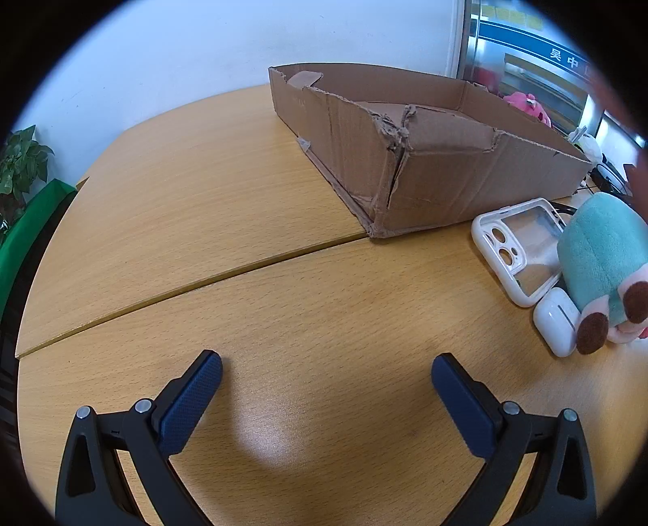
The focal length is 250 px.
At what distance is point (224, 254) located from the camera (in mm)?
163

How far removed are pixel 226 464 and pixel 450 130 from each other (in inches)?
8.03

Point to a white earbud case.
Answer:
(557, 322)

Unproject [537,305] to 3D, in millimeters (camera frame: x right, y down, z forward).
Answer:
(156, 18, 133)

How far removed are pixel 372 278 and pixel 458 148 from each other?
96 mm

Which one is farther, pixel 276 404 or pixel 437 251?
pixel 437 251

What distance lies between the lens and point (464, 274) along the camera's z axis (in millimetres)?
156

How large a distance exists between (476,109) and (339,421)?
24.92 inches

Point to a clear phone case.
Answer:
(521, 247)

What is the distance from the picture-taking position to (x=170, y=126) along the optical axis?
387 mm

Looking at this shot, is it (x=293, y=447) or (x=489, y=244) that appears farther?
(x=489, y=244)

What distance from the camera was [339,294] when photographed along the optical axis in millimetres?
147

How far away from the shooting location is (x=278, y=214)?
186 millimetres

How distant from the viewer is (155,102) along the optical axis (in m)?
0.48

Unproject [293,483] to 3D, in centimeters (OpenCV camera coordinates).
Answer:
(-1.5, 9.5, 8.7)

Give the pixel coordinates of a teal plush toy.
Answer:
[604, 263]

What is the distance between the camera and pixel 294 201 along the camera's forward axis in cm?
19.6

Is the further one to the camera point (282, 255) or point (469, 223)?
point (469, 223)

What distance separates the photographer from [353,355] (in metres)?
0.13

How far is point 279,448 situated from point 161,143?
0.47 meters
